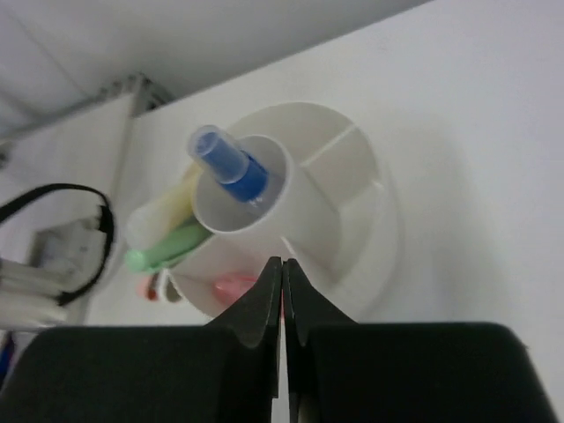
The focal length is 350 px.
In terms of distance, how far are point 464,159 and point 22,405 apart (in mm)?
288

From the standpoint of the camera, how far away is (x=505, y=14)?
297mm

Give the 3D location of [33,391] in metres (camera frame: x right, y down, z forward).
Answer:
(-0.022, 0.015, 0.030)

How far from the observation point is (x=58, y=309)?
1.167 ft

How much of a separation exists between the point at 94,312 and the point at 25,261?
162 mm

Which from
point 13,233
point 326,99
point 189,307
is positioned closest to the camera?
point 189,307

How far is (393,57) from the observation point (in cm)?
33.0

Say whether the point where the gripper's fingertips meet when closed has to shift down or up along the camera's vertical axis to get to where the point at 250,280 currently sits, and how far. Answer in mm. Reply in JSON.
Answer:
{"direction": "down", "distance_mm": 22}

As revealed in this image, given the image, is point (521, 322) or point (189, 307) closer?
point (521, 322)

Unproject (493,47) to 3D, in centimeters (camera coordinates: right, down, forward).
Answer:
(17.3, -14.3, 29.0)

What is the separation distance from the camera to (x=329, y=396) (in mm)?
32

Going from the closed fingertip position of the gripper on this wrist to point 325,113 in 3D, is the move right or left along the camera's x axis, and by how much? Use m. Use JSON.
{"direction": "right", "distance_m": 0.026}

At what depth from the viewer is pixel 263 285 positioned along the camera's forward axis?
108 mm

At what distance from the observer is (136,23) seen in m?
0.461

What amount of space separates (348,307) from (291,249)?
1.78 inches

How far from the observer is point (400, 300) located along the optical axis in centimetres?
24.2

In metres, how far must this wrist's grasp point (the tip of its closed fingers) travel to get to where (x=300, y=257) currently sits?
0.039

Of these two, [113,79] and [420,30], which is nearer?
[420,30]

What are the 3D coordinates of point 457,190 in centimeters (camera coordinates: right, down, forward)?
(12.6, -1.9, 25.6)

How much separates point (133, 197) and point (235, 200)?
0.276 meters

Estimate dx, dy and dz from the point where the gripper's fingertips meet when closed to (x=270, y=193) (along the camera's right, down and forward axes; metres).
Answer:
(-0.007, -0.033, 0.030)

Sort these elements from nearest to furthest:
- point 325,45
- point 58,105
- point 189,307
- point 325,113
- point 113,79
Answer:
point 325,113
point 189,307
point 325,45
point 113,79
point 58,105

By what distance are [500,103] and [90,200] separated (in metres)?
0.449

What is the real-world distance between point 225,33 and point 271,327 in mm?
493

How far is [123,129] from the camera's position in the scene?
46.8cm

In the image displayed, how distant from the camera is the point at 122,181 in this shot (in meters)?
0.432
